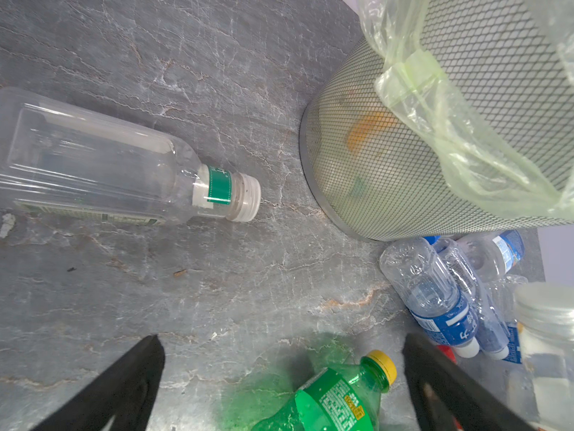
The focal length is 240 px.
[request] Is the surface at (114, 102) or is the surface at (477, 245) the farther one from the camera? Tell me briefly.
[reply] Farther: the surface at (477, 245)
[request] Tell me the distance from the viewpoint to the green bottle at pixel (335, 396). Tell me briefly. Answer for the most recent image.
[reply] 7.9 inches from the camera.
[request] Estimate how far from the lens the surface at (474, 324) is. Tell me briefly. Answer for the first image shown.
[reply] Somewhere near 11.6 inches.
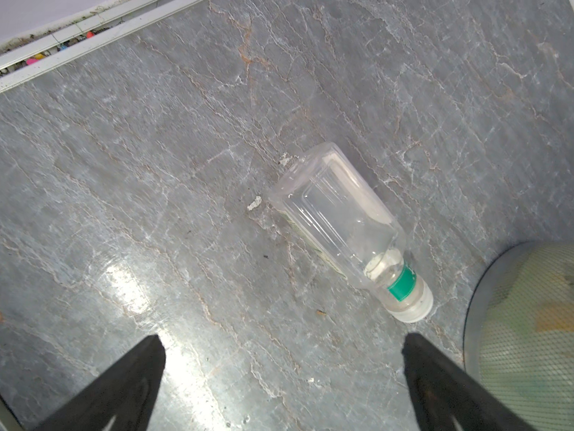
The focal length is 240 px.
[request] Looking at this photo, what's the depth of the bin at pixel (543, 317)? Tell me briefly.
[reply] Maybe 8.6 inches.
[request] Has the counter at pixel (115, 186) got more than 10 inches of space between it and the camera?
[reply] nope
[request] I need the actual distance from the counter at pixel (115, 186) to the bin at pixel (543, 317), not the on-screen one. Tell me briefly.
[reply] roughly 14.7 inches
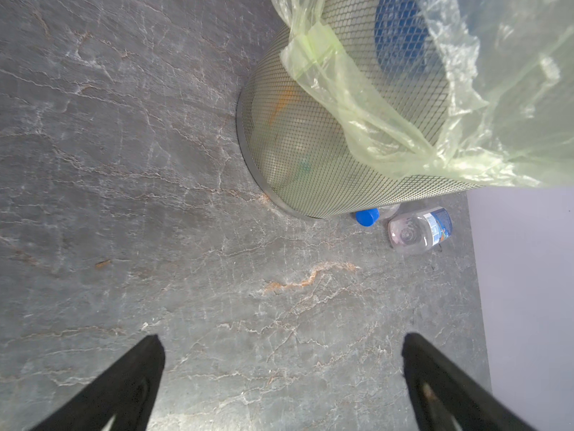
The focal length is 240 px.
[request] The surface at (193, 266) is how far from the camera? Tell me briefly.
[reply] 9.1 inches, roughly.
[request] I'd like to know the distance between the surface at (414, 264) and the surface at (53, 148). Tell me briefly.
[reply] Around 21.4 inches, point to point.
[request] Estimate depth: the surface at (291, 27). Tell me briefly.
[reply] About 6.3 inches from the camera.
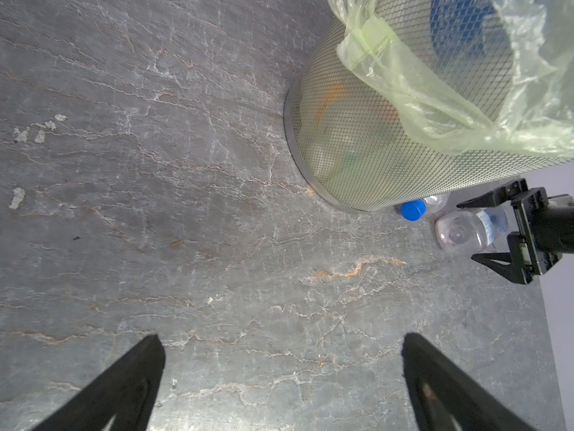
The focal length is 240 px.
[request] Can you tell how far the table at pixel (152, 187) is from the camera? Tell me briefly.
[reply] Roughly 8.6 inches from the viewpoint.
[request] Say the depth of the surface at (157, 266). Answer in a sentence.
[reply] It's 8.2 inches away.
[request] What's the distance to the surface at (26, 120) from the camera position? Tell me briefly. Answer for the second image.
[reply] Around 7.0 inches.
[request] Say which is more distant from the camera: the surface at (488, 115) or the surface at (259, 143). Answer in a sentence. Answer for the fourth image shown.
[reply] I think the surface at (259, 143).
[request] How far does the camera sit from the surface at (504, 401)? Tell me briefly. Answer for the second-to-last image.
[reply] Maybe 23.0 inches.
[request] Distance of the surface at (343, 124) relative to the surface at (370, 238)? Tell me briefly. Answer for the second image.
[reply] roughly 4.5 inches
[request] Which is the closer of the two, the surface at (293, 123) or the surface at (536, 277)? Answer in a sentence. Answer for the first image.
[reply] The surface at (293, 123) is closest.
